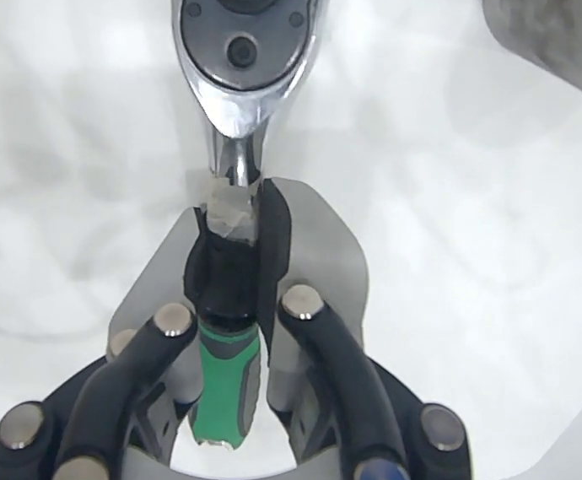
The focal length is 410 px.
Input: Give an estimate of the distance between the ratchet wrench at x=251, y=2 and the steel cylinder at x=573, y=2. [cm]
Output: 5.5cm
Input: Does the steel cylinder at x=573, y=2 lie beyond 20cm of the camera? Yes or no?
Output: No
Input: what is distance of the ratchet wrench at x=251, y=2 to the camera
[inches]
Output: 2.8in
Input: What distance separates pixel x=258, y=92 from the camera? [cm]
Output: 8.3cm
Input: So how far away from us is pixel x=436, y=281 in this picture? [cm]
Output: 15.5cm
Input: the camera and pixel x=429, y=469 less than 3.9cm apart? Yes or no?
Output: No
